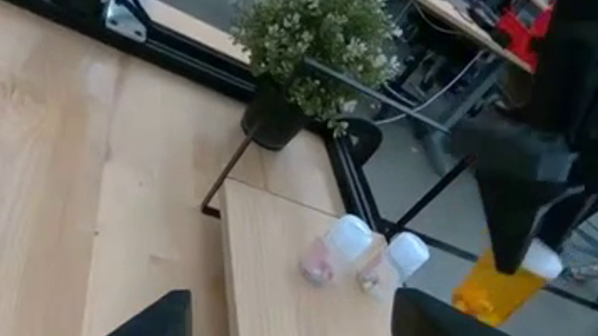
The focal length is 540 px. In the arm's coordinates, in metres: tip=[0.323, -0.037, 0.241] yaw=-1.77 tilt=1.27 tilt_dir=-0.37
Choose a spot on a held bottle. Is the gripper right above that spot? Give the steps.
Held bottle: at (503, 285)
Spot straight below the gripper: below the picture
Gap right in the picture ≈ 0.232 m
Gap up in the picture ≈ 0.172 m
Picture right, in the arm's axes = (cos(yaw), sin(yaw)) = (cos(-1.77), sin(-1.77)) = (-0.198, -0.980)
Picture up, in the arm's axes = (-sin(yaw), cos(yaw)) = (0.980, -0.198)
Move = gap right × picture right + gap up × picture up = 0.232 × (-0.198, -0.980) + 0.172 × (0.980, -0.198) = (0.123, -0.261) m
New position = tip + move = (0.323, -0.037) + (0.123, -0.261) = (0.446, -0.298) m
Length of the move = √(0.123² + (-0.261)²) = 0.289 m
Lined up (within 0.02 m)? 0.289 ≥ 0.02, so no
